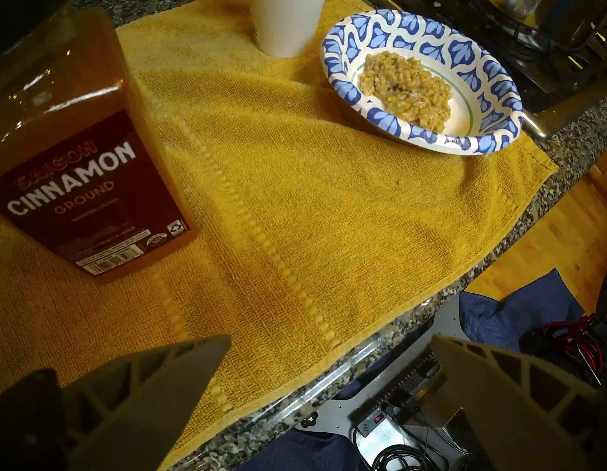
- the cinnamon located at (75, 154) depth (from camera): 10.3 centimetres
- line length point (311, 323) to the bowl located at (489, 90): 26.8 centimetres
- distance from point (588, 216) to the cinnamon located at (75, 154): 202.8 centimetres
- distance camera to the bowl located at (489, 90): 26.1 centimetres
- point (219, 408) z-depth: 16.3 centimetres
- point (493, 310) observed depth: 108.6 centimetres
